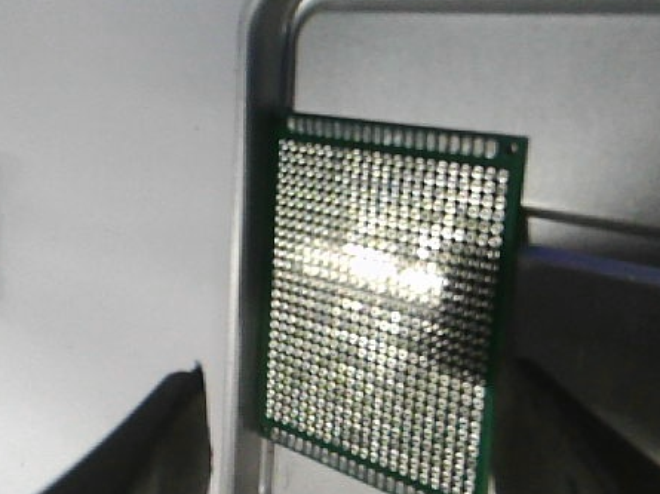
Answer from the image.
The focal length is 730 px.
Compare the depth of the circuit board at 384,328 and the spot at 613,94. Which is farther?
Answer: circuit board at 384,328
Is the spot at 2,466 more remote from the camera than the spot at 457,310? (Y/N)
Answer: Y
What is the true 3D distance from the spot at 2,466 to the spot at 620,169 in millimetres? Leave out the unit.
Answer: 241
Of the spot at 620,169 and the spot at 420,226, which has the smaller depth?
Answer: spot at 620,169
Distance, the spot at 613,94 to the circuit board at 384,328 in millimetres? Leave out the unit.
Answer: 65
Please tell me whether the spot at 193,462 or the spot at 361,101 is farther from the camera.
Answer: spot at 361,101
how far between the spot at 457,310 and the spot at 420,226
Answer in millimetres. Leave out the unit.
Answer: 18
